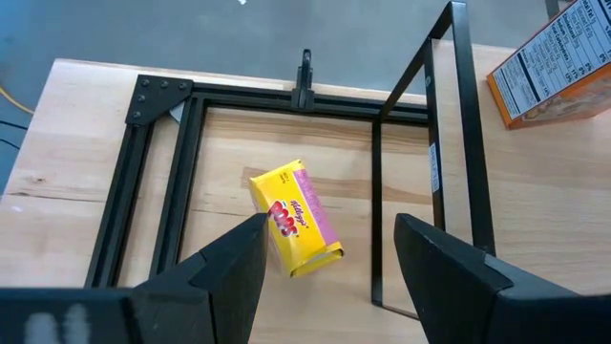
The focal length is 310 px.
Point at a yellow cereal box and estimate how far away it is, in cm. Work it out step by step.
Location: (304, 237)
Edge pixels: (273, 170), (317, 268)
Size in the image = √((317 − 273)² + (268 − 170)²) = 107 px
Real size ≈ 7.3 cm
Depth = focal length × real size / size in the image = 310 × 7.3 / 107 = 21.1 cm
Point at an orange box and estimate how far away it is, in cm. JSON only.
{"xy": [550, 82], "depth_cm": 17.4}
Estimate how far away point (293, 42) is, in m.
1.418
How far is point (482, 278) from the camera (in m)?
0.063
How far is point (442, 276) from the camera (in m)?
0.076
